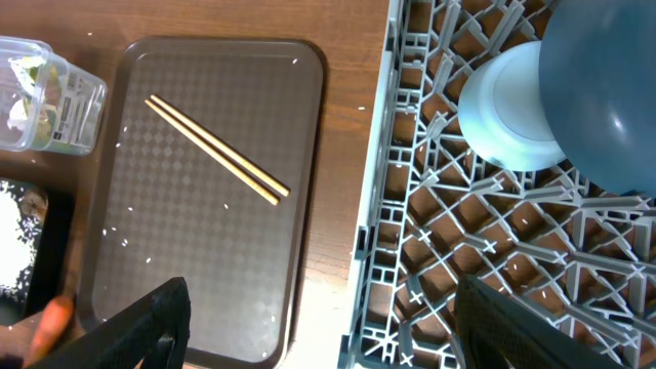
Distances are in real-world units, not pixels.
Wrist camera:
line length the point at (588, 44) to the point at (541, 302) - 24.5 cm
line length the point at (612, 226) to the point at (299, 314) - 34.0 cm
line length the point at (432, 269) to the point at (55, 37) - 63.8 cm
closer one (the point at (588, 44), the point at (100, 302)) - the point at (588, 44)
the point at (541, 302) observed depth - 33.7 cm
